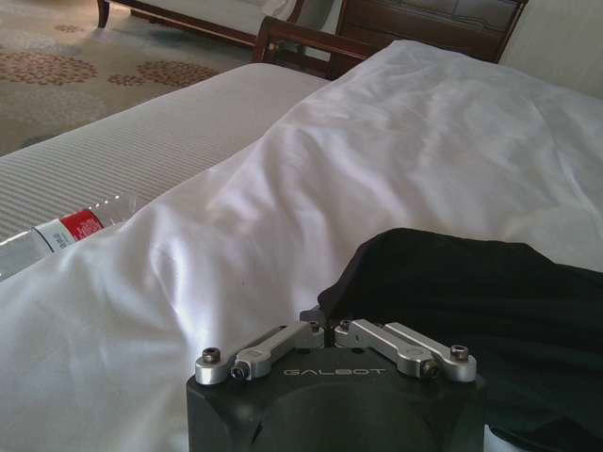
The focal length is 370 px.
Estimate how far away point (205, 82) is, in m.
1.08
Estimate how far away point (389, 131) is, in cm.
49.8
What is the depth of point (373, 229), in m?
0.33
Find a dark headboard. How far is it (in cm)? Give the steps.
Location: (472, 27)
Edge pixels: (337, 31), (512, 31)
Size in the image = 512 - 337 = 175 px
Physical size ≈ 112.2 cm
Distance from the camera = focal length · physical size / size in the image = 370 · 112.2 / 175 = 237.2 cm
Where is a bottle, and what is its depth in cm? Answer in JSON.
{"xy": [22, 250], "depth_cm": 37.1}
